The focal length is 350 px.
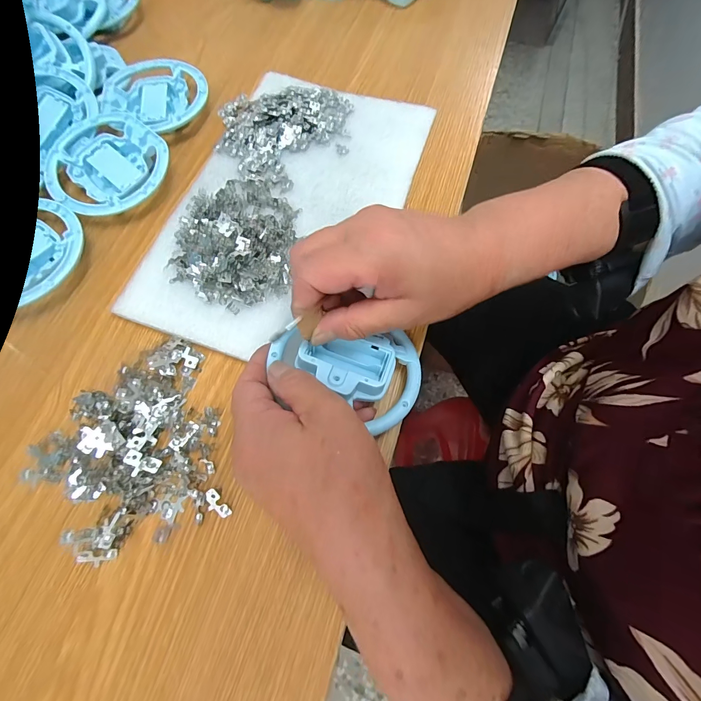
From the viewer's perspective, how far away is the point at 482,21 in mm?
455

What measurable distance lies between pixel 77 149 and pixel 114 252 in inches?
4.26

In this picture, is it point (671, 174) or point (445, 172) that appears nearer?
point (671, 174)

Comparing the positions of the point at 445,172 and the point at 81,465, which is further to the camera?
the point at 445,172

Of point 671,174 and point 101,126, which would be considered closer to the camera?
point 671,174

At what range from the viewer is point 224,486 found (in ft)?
0.771

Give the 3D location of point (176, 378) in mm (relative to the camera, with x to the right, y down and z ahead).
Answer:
(-127, 20, 260)

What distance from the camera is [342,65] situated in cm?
41.7

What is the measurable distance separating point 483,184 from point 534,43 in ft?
4.441

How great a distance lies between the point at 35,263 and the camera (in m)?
0.287

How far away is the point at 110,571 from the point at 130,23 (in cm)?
58.1

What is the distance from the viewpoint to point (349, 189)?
12.85 inches

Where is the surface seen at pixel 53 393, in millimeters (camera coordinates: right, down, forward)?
(-216, 31, 258)

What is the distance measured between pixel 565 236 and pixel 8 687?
1.357ft

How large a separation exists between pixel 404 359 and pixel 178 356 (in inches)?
6.44

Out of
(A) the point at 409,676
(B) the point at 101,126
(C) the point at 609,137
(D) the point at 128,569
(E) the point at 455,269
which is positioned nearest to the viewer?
(A) the point at 409,676

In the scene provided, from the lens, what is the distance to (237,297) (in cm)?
27.3

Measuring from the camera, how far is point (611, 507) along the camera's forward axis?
0.691ft

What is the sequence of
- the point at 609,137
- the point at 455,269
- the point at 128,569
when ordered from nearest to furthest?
the point at 455,269 < the point at 128,569 < the point at 609,137

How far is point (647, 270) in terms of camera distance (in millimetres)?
260

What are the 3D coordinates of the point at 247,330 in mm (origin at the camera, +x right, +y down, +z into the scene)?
(-78, -15, 269)

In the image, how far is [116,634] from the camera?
0.208 m

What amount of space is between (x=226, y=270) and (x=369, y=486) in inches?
7.63
